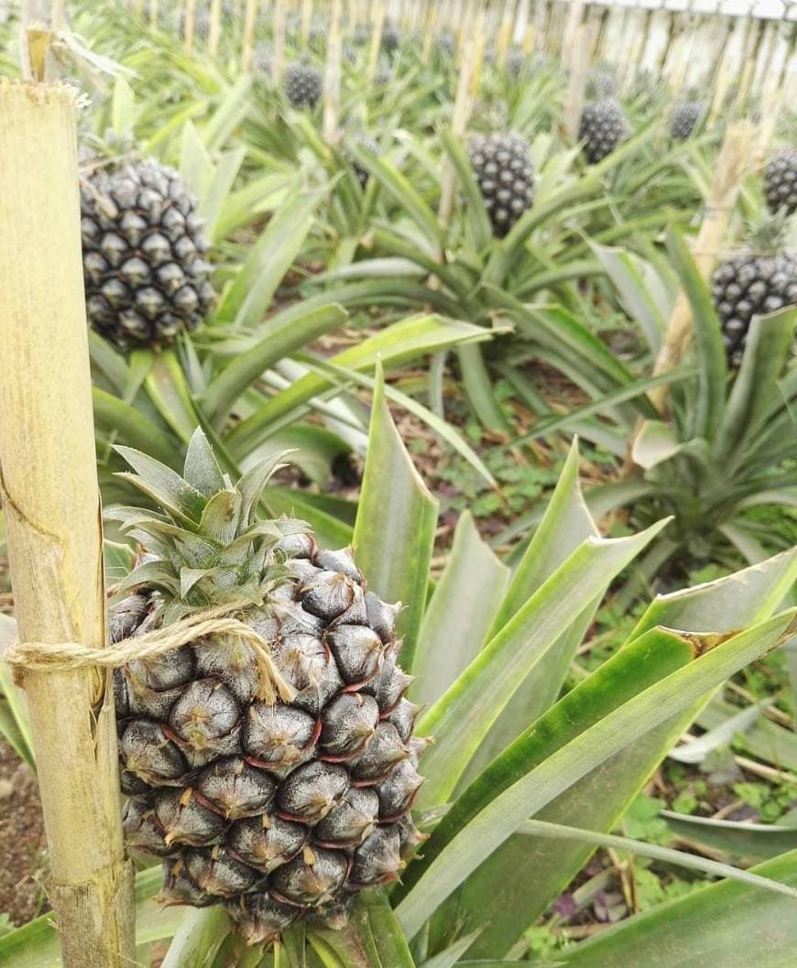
### Guess the length of the pineapple seen at (246, 748).
~0.20m

### Quick one: is the pineapple crown seen at (201, 531) under 0.037m wide? Write 1 for yes and 0 for no.
0

### Compare the pineapple leaf seen at (164, 486) with the green leaf seen at (394, 523): which one is closer to the camera?
The pineapple leaf

### 0.2m wide hole, the pineapple seen at (246, 748) pass or not
Write 1 for yes and 0 for no.
1

### I'm about to grab the green leaf seen at (394, 523). How wide is it?
~0.04m

### Roughly how far is the green leaf seen at (394, 523) from the pineapple seen at (246, 748) in the actual scene?
~0.20m

